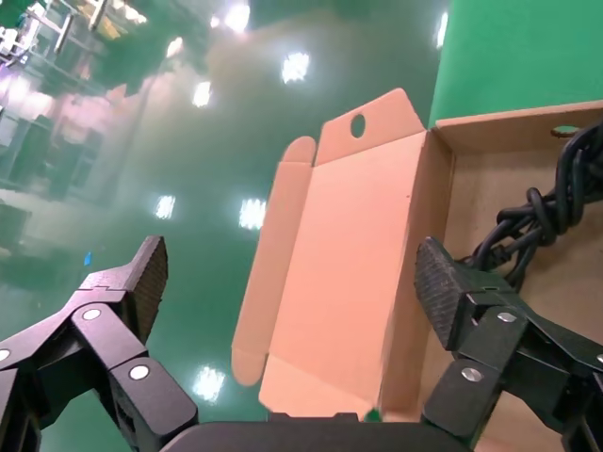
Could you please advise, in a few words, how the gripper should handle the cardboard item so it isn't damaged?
Grip it gently to avoid crushing.

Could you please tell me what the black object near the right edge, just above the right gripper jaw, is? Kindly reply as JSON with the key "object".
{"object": "bundled black cable"}

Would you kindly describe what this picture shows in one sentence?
A black two-jawed gripper is held above an open brown cardboard box with a bundled black cable inside, next to a shiny green floor reflecting bright lights.

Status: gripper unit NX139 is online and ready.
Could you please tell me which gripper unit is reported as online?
The gripper unit reported as online is NX139.

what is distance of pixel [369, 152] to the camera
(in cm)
around 40.0 centimetres

